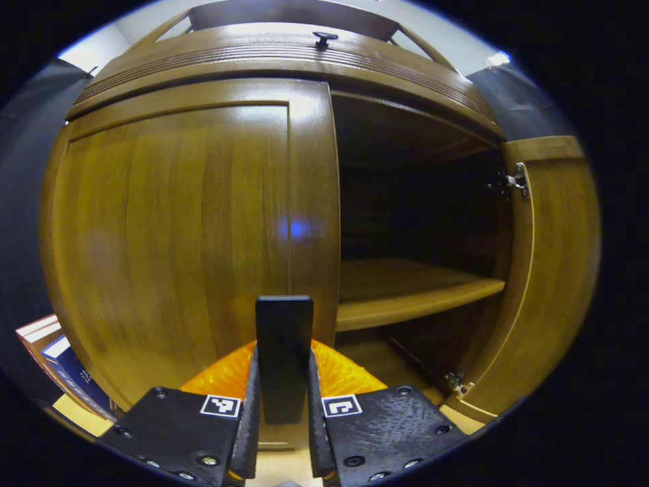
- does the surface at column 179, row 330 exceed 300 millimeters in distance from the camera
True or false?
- false
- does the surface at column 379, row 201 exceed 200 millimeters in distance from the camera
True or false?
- true
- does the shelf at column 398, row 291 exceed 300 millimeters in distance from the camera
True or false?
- false
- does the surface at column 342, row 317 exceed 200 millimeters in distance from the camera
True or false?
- false
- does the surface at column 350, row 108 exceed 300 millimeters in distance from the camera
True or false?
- false
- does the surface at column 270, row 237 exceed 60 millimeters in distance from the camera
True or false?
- true
